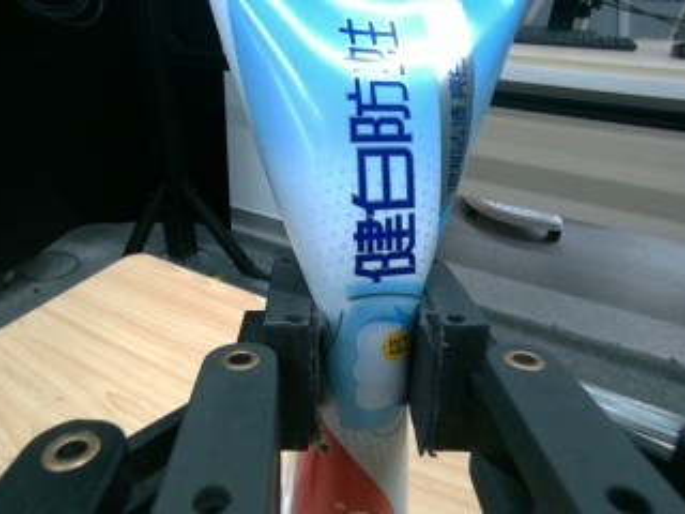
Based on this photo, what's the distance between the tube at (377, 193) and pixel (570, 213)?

The segment joining the tube at (377, 193) and pixel (570, 213) has a length of 1.41 m.

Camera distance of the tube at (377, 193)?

Measured from the camera, the tube at (377, 193) is 0.08 m away.

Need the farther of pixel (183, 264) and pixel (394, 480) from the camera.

In this photo, of pixel (183, 264) and pixel (394, 480), the more distant one is pixel (183, 264).

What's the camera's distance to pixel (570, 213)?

Pixel (570, 213) appears at a camera distance of 1.33 m.

